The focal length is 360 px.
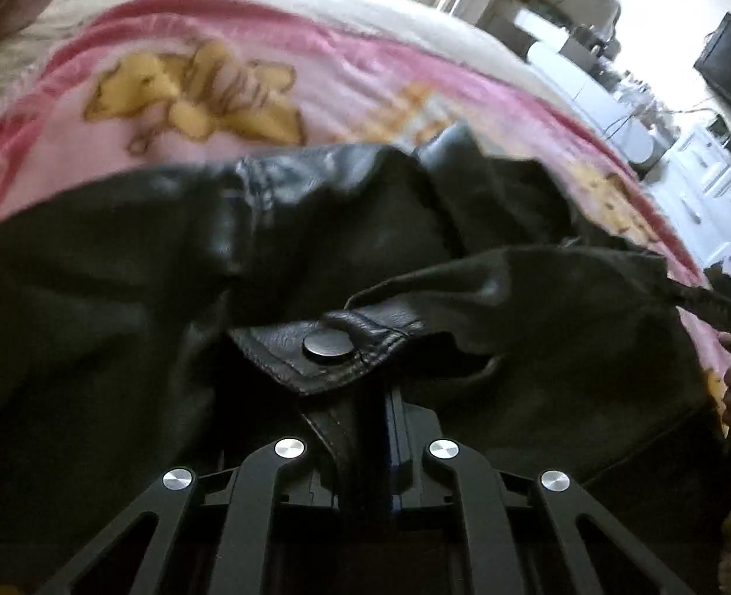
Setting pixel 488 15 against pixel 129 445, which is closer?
pixel 129 445

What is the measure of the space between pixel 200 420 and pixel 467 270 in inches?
5.53

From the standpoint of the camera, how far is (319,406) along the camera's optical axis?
0.307 ft

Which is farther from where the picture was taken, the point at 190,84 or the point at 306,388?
the point at 190,84

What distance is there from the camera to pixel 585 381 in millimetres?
183

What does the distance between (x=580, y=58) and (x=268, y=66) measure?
2.209 meters

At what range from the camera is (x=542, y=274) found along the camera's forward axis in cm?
19.9

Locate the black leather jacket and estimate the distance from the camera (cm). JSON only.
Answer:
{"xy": [131, 283], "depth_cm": 11.8}

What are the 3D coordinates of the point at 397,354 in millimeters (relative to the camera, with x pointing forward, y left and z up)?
(114, -10, -18)

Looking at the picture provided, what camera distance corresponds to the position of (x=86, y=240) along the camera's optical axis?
118 millimetres

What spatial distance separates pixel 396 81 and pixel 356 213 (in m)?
0.304

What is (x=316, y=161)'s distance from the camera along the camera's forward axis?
184mm

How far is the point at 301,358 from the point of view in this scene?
4.17 inches

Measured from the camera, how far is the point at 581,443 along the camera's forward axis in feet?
0.531

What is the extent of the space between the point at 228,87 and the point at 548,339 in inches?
11.80

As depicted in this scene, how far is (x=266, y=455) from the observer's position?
0.074 metres

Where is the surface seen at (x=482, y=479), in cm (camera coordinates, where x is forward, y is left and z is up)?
(6.5, -2.4, -3.7)

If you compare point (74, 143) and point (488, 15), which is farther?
point (488, 15)
